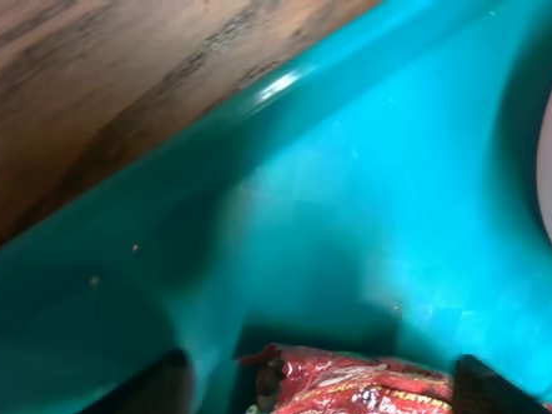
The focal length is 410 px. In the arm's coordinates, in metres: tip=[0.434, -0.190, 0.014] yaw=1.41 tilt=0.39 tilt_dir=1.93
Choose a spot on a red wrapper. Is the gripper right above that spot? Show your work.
Red wrapper: at (359, 399)
Going straight down, the gripper lands at: (317, 366)
Offset right in the image ~ 0.008 m
Offset up in the image ~ -0.007 m
Image right, in the arm's axes = (cos(yaw), sin(yaw)) = (cos(1.41), sin(1.41)) = (0.160, 0.987)
Image up, in the arm's axes = (-sin(yaw), cos(yaw)) = (-0.987, 0.160)
Move = offset right * image right + offset up * image up = 0.008 * (0.160, 0.987) + (-0.007) * (-0.987, 0.160) = (0.008, 0.007) m
New position = tip + move = (0.434, -0.190) + (0.008, 0.007) = (0.442, -0.183) m
Distance to move = sqrt(0.008**2 + 0.007**2) = 0.011 m
Lined up (within 0.02 m)? 0.011 < 0.02, so yes
